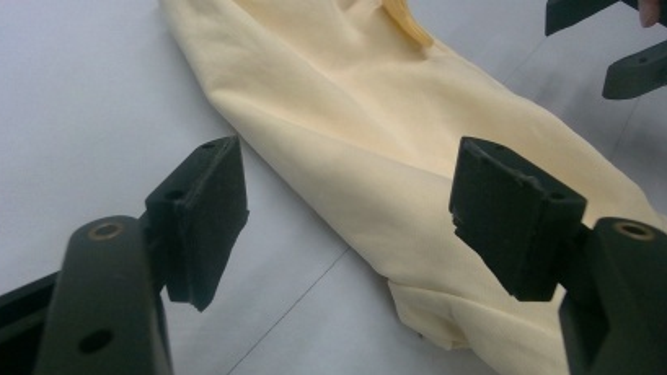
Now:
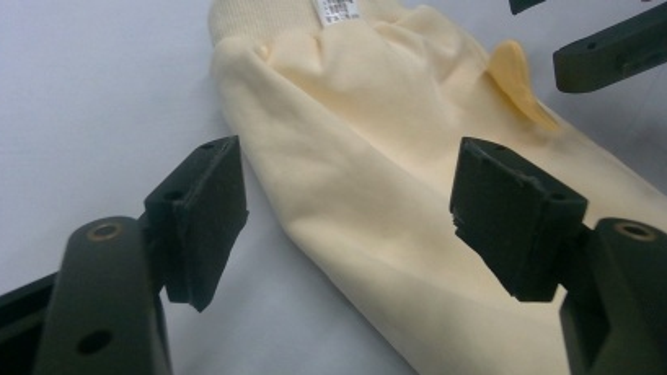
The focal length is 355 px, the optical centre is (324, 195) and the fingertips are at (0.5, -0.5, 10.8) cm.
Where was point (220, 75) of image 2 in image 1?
out of view
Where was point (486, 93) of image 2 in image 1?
[382, 21]
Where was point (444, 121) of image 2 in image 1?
[347, 40]
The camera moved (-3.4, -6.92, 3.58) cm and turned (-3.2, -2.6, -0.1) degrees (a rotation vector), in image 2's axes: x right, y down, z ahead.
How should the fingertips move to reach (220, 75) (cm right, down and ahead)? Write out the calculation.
Match in image 1: out of view, so can't triangulate
Depth by eye ≈ 13.1 cm
Right of the camera = (x - centre x) × depth / focal length = (220 - 324) × 13.1 / 355 = -3.8 cm
Down from the camera = (y - centre y) × depth / focal length = (75 - 195) × 13.1 / 355 = -4.4 cm
From the fingertips = (right, down, depth) - fingertips = (-3.8, -4.4, 13.1) - (0.5, -0.5, 10.8) = (-4.3, -3.9, 2.3) cm
Is that point where the fingertips would close? no
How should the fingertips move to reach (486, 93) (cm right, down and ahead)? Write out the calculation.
Match in image 1: (382, 21)
Lens distortion: small
Corrected for the turn = (382, 21) rotated by (3.2, 2.6, 0.1) degrees = (401, -6)
Disparity in y = -6 - 93 = -99 px
Pixels from centre = -6 - 195 = -201 px
Depth = (focal length × move down - pixels from centre × move ahead) / disparity = (355 × (-6.92) - (-201) × 3.58) / (-99) = (-2456.6 - (-719.58)) / (-99) = -1737.02 / (-99) = 17.5 cm
Right of the camera = (x - centre x) × depth / focal length = (486 - 324) × 17.5 / 355 = 8.0 cm
Down from the camera = (y - centre y) × depth / focal length = (93 - 195) × 17.5 / 355 = -5.0 cm
From the fingertips = (right, down, depth) - fingertips = (8.0, -5.0, 17.5) - (0.5, -0.5, 10.8) = (7.5, -4.5, 6.7) cm
Is that point where the fingertips would close? no
